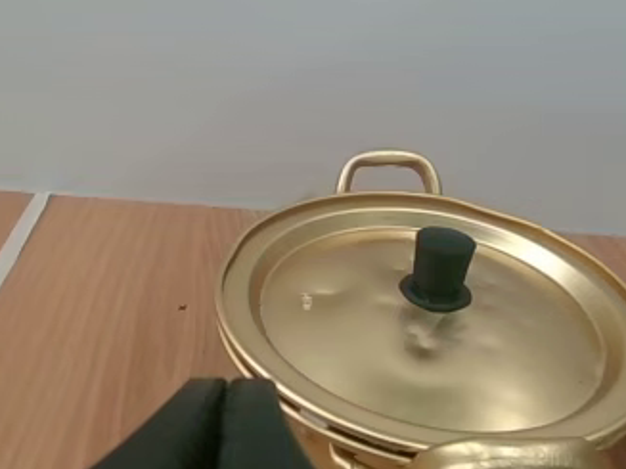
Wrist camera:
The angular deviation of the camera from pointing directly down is 61 deg.
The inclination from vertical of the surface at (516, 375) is 82 deg.
